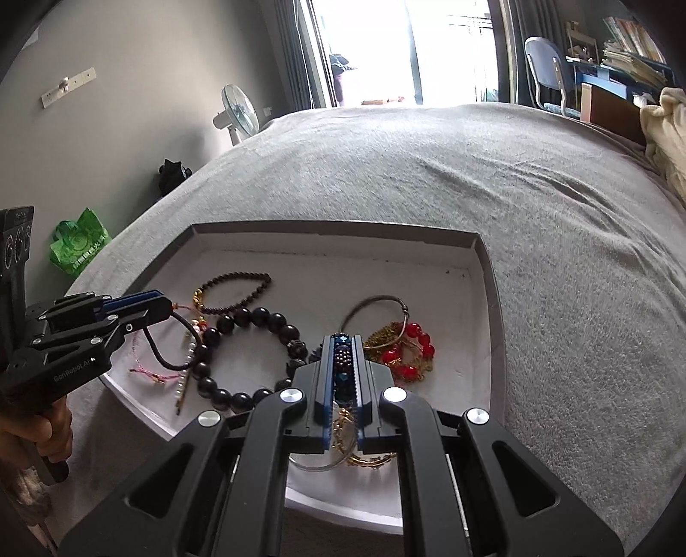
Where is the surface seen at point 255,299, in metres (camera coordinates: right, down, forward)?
(-0.070, 0.015, 0.212)

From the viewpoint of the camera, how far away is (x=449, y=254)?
0.193m

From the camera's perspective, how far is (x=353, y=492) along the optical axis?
0.334 feet

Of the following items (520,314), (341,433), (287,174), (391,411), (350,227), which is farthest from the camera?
(287,174)

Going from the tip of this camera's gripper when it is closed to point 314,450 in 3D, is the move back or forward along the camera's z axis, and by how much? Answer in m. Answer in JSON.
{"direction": "back", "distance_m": 0.064}

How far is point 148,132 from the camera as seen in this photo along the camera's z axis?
104.7 centimetres

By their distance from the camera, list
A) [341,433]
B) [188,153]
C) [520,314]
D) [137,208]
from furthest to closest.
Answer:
1. [188,153]
2. [137,208]
3. [520,314]
4. [341,433]

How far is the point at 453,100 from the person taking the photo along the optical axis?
1873 millimetres

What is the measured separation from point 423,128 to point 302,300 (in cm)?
52.4

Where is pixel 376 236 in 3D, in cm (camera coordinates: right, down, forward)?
(2.9, -3.6, 20.9)

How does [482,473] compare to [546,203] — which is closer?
[482,473]

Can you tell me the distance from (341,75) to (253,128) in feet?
4.505

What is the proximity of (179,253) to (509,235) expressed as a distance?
0.344 m

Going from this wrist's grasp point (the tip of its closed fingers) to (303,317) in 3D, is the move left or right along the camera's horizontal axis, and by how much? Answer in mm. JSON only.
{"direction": "left", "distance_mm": 27}

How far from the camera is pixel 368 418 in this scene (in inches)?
2.81

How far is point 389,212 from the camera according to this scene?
0.912 ft

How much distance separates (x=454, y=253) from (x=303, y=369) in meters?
0.151

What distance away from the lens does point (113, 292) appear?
26.2cm

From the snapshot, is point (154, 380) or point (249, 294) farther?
point (249, 294)

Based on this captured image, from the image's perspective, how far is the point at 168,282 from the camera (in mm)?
241

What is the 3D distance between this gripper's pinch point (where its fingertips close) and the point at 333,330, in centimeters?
5.2

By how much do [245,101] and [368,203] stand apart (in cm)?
166.3

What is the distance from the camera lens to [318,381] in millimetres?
88

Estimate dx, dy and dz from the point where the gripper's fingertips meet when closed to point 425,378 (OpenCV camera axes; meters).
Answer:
(0.050, 0.022, 0.014)

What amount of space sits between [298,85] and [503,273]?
245.9cm

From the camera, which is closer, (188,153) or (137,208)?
(137,208)

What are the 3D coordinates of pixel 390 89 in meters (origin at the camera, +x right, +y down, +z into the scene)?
(0.513, -1.940, 2.118)
